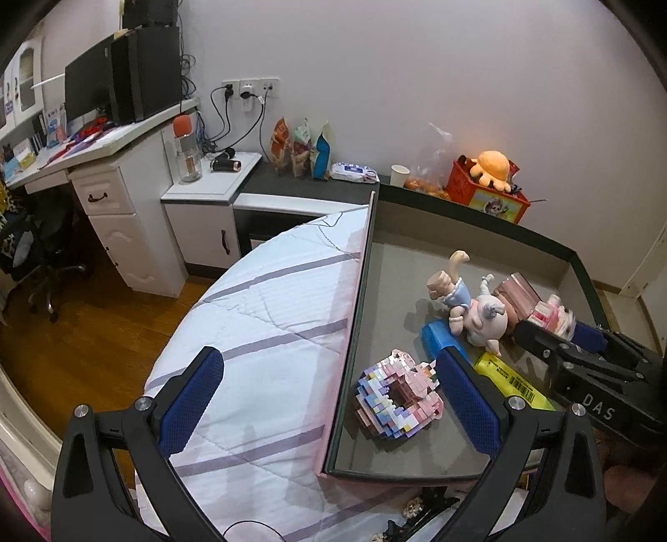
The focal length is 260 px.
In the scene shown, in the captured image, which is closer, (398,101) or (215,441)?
(215,441)

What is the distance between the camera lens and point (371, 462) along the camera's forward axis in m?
0.126

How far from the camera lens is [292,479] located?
0.116 m

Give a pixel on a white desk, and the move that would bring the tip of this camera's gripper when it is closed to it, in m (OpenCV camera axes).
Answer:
(121, 196), offset (-0.658, -0.286, 0.466)

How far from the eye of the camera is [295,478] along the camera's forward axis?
116mm

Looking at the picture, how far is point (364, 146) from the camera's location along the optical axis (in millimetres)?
974

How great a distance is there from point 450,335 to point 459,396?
0.097 m

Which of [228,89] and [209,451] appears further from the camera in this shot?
[228,89]

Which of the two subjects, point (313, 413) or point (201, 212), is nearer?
point (313, 413)

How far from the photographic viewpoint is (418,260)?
24.6cm

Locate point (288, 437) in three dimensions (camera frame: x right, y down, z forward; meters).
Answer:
(-0.024, 0.100, 0.134)

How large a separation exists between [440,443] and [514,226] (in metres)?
0.231

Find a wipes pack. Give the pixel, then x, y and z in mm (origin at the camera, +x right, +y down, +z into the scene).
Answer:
[354, 171], at (112, -424, 988)

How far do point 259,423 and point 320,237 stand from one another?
0.599 feet

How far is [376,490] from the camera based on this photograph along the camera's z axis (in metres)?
0.114

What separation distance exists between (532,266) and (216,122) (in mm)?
1203

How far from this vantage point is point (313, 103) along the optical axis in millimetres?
856

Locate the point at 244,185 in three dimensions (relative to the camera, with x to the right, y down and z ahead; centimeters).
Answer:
(-31.4, -33.9, 89.8)

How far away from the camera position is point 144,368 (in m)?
0.793

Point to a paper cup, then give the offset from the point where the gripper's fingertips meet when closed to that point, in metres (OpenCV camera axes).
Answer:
(400, 175), offset (0.292, -0.430, 0.810)

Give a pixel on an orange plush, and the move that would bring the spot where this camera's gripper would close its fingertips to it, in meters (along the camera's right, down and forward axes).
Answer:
(492, 183), offset (0.642, -0.389, 0.674)
